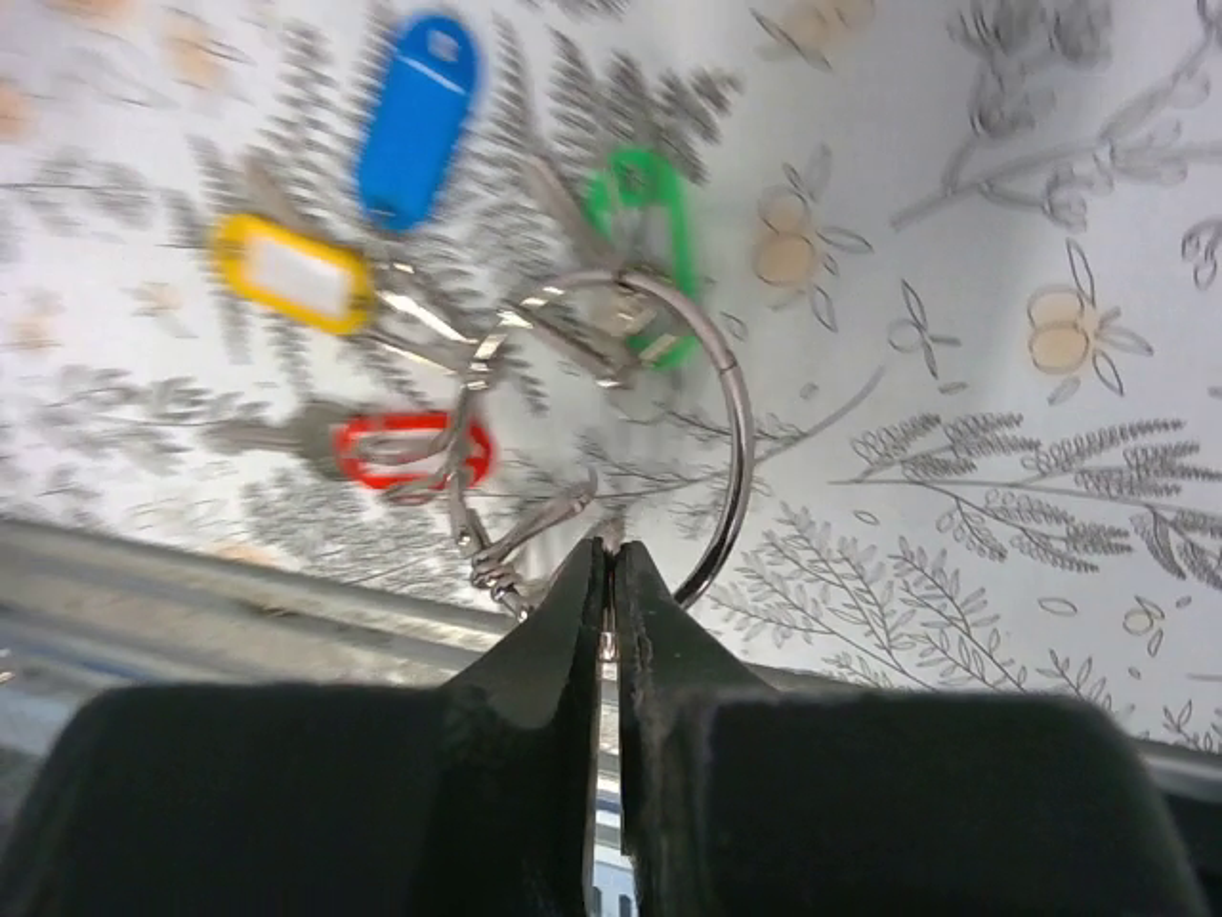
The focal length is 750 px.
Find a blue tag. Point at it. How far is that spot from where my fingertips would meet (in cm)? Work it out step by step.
Where the fingertips would meet: at (614, 560), depth ≈ 14.9 cm
Blue tag: at (422, 109), depth ≈ 16.8 cm
Ahead = object depth - fingertip depth = 16.8 - 14.9 = 1.9 cm
Right of the fingertips ≈ -4.3 cm
Down from the fingertips ≈ -9.9 cm
Total distance = √(ahead² + right² + down²) = √(1.9² + (-4.3)² + (-9.9)²) = 11.0 cm
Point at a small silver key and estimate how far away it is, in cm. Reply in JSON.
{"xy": [308, 434], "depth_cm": 22.2}
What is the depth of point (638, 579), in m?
0.121
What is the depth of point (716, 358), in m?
0.169
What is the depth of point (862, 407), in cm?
16.7
